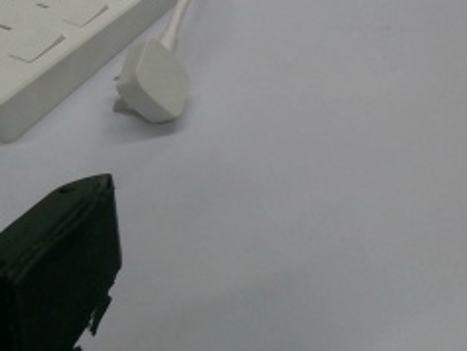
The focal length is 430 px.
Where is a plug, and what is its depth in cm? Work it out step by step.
Position in the image: (154, 79)
Edges: (142, 117), (167, 48)
Size in the image = sqrt((167 - 142)^2 + (117 - 48)^2) = 73 px
Real size: about 4.0 cm
Distance from the camera = focal length * real size / size in the image = 430 * 4.0 / 73 = 23.6 cm
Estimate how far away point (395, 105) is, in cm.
29.0
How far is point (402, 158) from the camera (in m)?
0.25
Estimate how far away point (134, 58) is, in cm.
22.1
